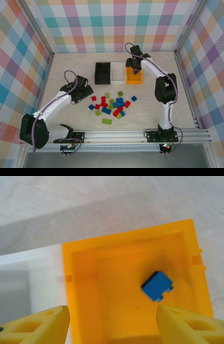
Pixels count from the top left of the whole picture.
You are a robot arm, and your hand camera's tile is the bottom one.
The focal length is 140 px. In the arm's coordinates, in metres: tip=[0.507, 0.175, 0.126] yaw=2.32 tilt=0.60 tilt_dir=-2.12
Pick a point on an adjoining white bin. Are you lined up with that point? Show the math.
Adjoining white bin: at (35, 260)
Spot straight below the gripper: (125, 293)
Offset right in the picture ≈ -0.096 m
Offset up in the picture ≈ 0.045 m
Picture right, in the arm's axes = (cos(yaw), sin(yaw)) = (cos(2.32), sin(2.32)) = (-0.681, 0.732)
Picture up, in the arm's axes = (-sin(yaw), cos(yaw)) = (-0.732, -0.681)
Move = offset right * picture right + offset up * picture up = -0.096 * (-0.681, 0.732) + 0.045 * (-0.732, -0.681) = (0.032, -0.101) m
Goal = tip + move = (0.507, 0.175) + (0.032, -0.101) = (0.539, 0.074) m
Distance to move = sqrt(0.032^2 + (-0.101)^2) = 0.106 m
Lined up (within 0.02 m)? 0.106 >= 0.02, so no
